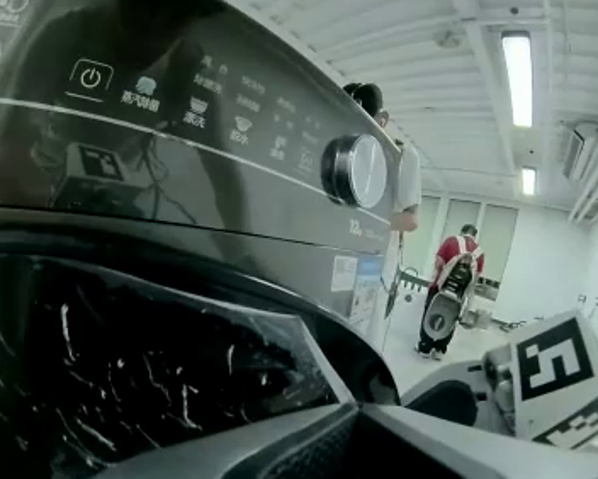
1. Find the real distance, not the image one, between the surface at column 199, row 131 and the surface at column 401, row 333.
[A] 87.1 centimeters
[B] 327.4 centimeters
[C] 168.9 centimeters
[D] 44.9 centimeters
B
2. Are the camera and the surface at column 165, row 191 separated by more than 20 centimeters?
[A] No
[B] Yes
A
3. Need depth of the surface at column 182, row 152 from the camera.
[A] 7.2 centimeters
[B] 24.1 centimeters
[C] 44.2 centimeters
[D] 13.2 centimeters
D
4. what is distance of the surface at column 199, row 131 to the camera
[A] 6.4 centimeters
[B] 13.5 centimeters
B
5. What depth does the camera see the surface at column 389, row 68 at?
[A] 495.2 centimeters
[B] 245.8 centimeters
B
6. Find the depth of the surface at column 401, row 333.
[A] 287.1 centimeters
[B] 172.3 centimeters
A
